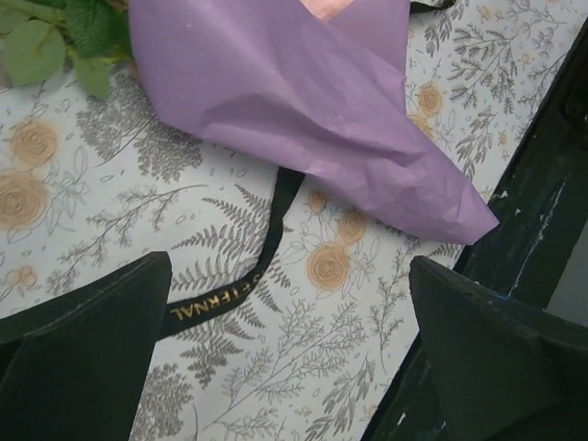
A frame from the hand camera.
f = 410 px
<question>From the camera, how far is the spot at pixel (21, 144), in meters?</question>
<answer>I'd say 0.270 m.</answer>
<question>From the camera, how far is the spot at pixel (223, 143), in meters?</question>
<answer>I'd say 0.277 m.</answer>
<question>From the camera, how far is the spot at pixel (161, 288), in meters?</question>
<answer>I'd say 0.141 m.</answer>
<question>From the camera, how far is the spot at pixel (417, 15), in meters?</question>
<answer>I'd say 0.382 m.</answer>
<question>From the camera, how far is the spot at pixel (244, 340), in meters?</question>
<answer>I'd say 0.325 m.</answer>
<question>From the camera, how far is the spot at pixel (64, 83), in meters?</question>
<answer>I'd say 0.278 m.</answer>
